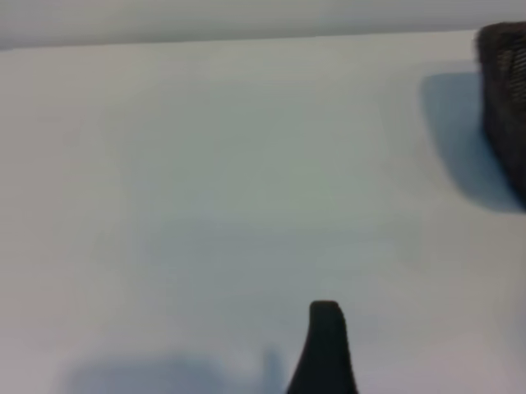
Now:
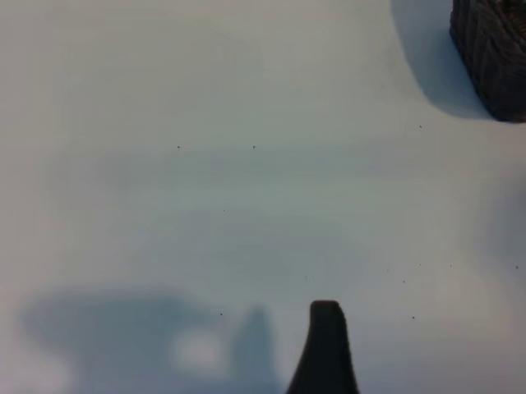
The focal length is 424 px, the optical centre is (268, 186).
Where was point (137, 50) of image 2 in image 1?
[157, 137]
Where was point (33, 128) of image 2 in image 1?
[54, 210]
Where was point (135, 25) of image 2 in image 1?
[156, 114]
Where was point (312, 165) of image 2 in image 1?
[318, 252]
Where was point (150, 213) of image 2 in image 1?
[158, 298]
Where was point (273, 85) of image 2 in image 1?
[282, 172]
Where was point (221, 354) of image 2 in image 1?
out of view
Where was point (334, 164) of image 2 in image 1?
[339, 252]
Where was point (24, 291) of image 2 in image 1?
[29, 376]
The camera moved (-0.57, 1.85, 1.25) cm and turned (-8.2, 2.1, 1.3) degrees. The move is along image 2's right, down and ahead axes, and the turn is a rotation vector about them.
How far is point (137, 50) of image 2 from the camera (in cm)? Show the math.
Match in image 1: (157, 137)
Lens distortion: small
With the camera's turn undone = (157, 137) rotated by (8.2, -2.1, -1.3) degrees = (135, 76)
Shift in y = 76 - 50 = 26 px
Pixels from centre = 76 - 186 = -110 px
Depth = (focal length * move down - pixels from centre * move ahead) / shift = (424 * 1.85 - (-110) * 1.25) / 26 = (784.4 - (-137.5)) / 26 = 921.9 / 26 = 35.5 cm
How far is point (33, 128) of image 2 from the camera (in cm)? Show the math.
Match in image 1: (54, 210)
Lens distortion: small
With the camera's turn undone = (54, 210) rotated by (8.2, -2.1, -1.3) degrees = (34, 154)
Shift in y = 154 - 128 = 26 px
Pixels from centre = 154 - 186 = -32 px
Depth = (focal length * move down - pixels from centre * move ahead) / shift = (424 * 1.85 - (-32) * 1.25) / 26 = (784.4 - (-40)) / 26 = 824.4 / 26 = 31.7 cm
